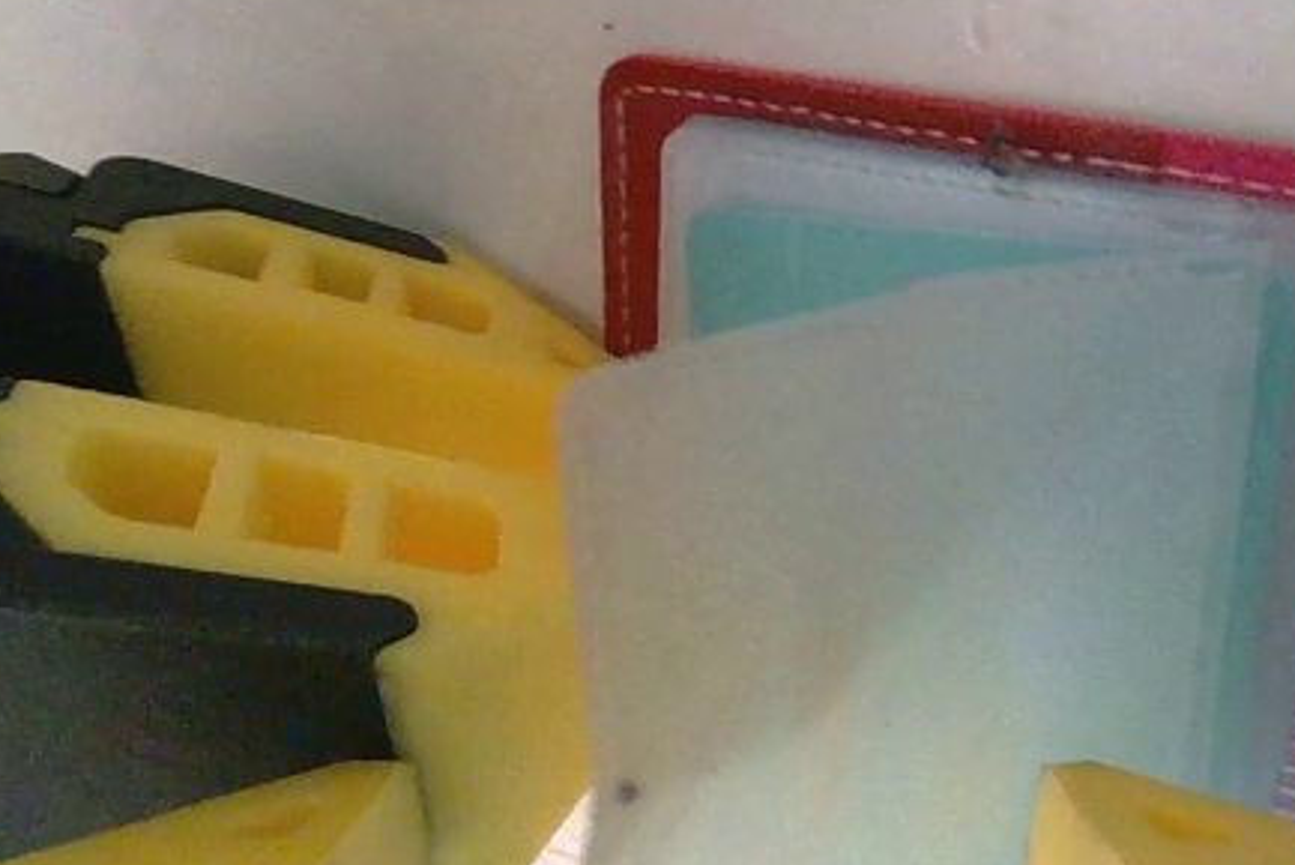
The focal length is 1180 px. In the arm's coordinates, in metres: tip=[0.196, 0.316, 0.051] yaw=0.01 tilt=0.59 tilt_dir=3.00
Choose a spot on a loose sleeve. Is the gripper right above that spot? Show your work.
Loose sleeve: at (913, 573)
Where the gripper would land: (767, 771)
Offset right in the image: about 0.006 m
Offset up in the image: about 0.015 m
Image right, in the arm's axes = (cos(yaw), sin(yaw)) = (cos(0.01), sin(0.01)) = (1.000, 0.010)
Image up, in the arm's axes = (-sin(yaw), cos(yaw)) = (-0.010, 1.000)
Move = offset right * image right + offset up * image up = 0.006 * (1.000, 0.010) + 0.015 * (-0.010, 1.000) = (0.006, 0.015) m
New position = tip + move = (0.196, 0.316) + (0.006, 0.015) = (0.202, 0.331) m
Distance to move = sqrt(0.006^2 + 0.015^2) = 0.016 m
Lined up (within 0.02 m)? 0.016 < 0.02, so yes
